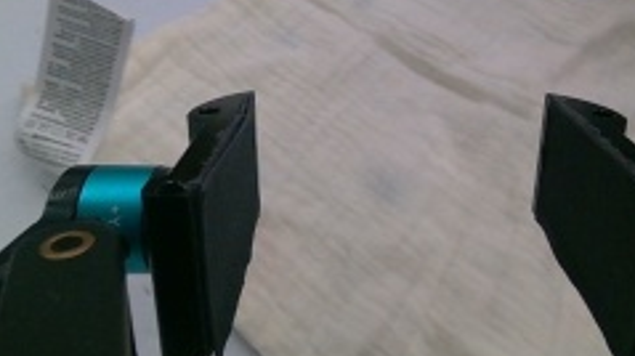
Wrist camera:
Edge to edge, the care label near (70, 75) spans 0.030m.
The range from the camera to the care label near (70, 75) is 0.208m.
